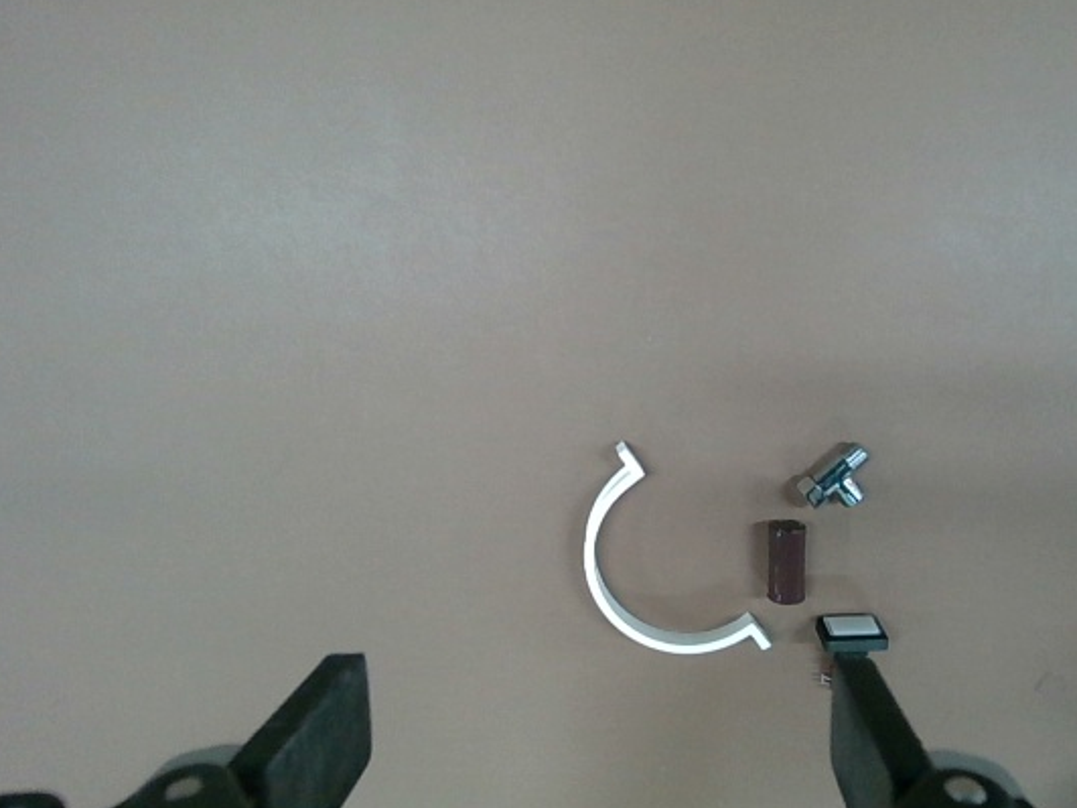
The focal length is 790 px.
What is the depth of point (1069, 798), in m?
0.68
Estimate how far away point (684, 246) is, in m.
0.59
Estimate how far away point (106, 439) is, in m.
0.60
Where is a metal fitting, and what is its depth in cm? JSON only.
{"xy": [830, 482], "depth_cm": 60.9}
